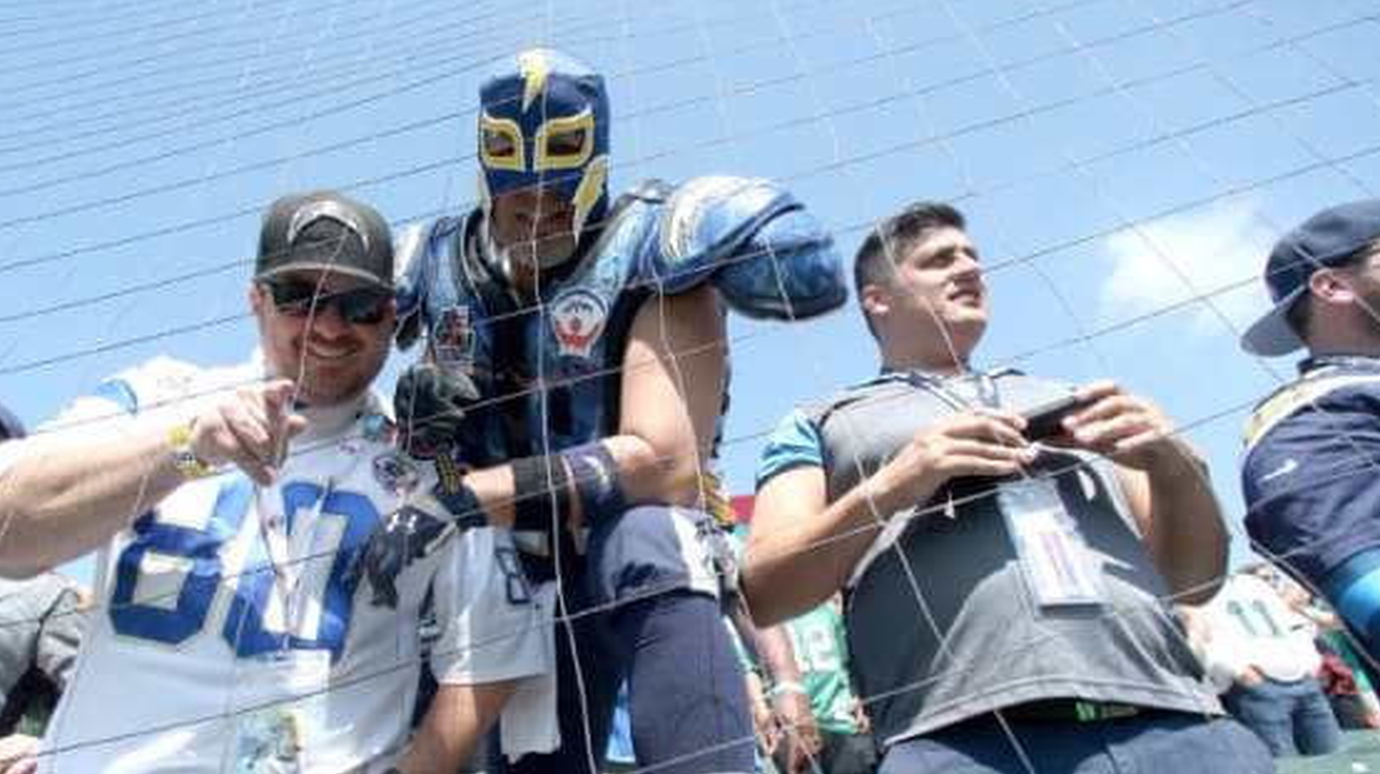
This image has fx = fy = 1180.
[INFO] deeper of the sunglasses at (320, 299) and the blue baseball cap at (1313, 255): the blue baseball cap
[INFO] measured distance the blue baseball cap at (1313, 255) to the sunglasses at (320, 299): 4.1 feet
[INFO] the blue and yellow mask at (546, 130) observed depth: 4.7 feet
[INFO] the blue and yellow mask at (546, 130) / point (1291, 451) distance: 3.0 feet
[INFO] straight-line distance point (516, 95) to point (310, 494): 1.9 feet
[INFO] point (1291, 451) depth value: 4.3 feet
